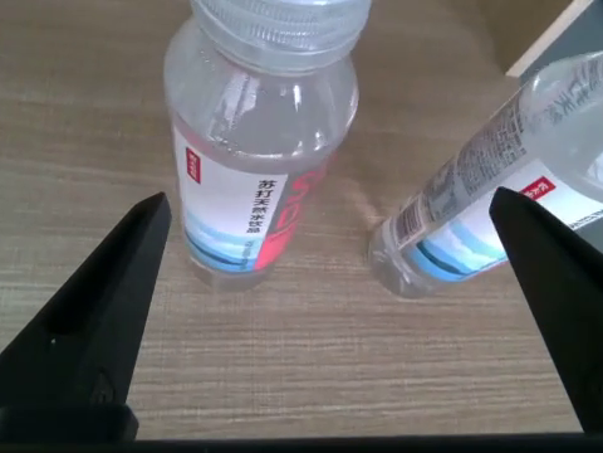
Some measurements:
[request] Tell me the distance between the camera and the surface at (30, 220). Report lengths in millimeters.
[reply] Around 248 mm
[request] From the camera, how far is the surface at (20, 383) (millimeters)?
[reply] Around 68 mm
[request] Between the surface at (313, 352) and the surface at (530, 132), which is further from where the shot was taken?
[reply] The surface at (313, 352)
